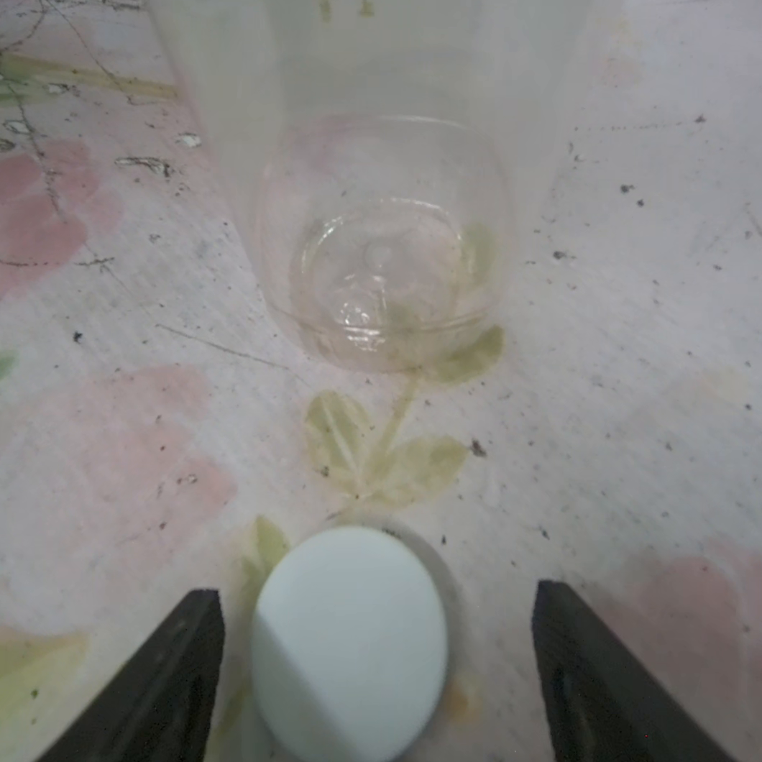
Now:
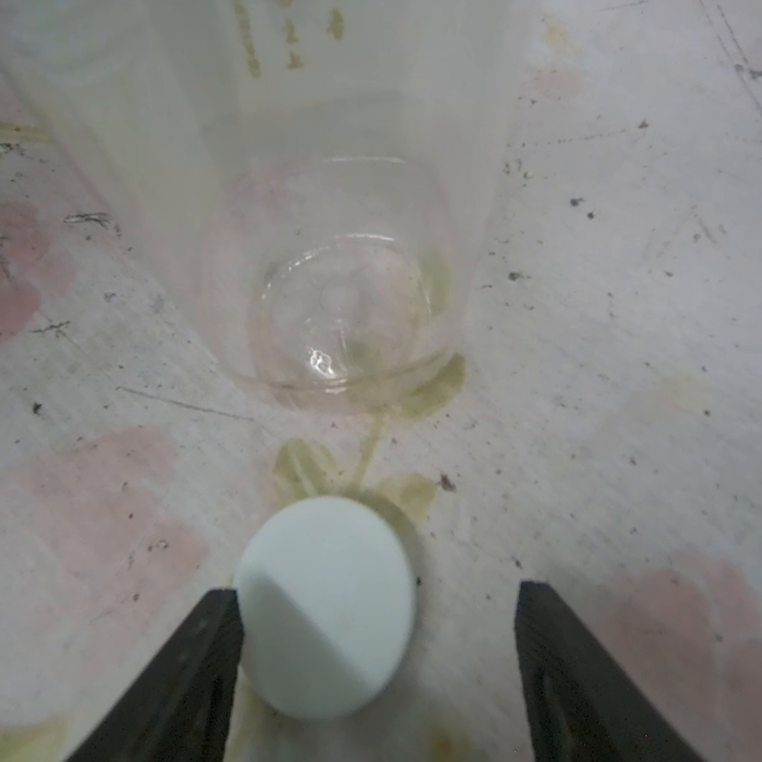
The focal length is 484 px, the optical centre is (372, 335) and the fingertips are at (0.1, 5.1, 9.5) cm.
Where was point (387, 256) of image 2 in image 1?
[431, 223]
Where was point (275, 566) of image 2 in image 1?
[301, 513]
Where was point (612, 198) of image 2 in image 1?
[664, 188]
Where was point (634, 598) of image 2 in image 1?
[661, 580]
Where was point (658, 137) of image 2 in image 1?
[715, 133]
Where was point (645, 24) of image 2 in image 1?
[709, 21]
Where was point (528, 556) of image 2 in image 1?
[555, 528]
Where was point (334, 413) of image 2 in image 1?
[369, 370]
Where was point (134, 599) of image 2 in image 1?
[161, 528]
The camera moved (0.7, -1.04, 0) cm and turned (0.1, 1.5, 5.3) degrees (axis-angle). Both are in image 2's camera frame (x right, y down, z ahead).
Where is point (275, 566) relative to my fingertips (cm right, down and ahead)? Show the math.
In image 1: (301, 513)
Lens distortion: small
Without the rotation = (301, 513) rotated by (-0.1, -1.5, -5.3) degrees = (305, 521)
Shift in y = 521 - 566 = -45 px
Pixels from centre = 521 - 335 = 186 px
Depth = (focal length · move down - pixels from centre · move ahead) / shift = (484 · (-1.04) - 186 · 0) / (-45) = (-503.36 - 0) / (-45) = -503.36 / (-45) = 11.2 cm
Right of the camera ≈ -2.3 cm
Down from the camera ≈ 5.0 cm
Offset = (right, down, depth) - fingertips = (-2.3, 5.0, 11.2) - (0.1, 5.1, 9.5) = (-2.4, -0.1, 1.7) cm
Between the fingers? no
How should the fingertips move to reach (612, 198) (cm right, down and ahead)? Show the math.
In image 1: (664, 188)
Lens distortion: small
Without the rotation = (664, 188) rotated by (-0.1, -1.5, -5.3) degrees = (632, 166)
Shift in y = 166 - 198 = -32 px
Pixels from centre = 166 - 335 = -169 px
Depth = (focal length · move down - pixels from centre · move ahead) / shift = (484 · (-1.04) - (-169) · 0) / (-32) = (-503.36 - 0) / (-32) = -503.36 / (-32) = 15.7 cm
Right of the camera ≈ 7.8 cm
Down from the camera ≈ -4.1 cm
Offset = (right, down, depth) - fingertips = (7.8, -4.1, 15.7) - (0.1, 5.1, 9.5) = (7.7, -9.2, 6.2) cm
Between the fingers? no
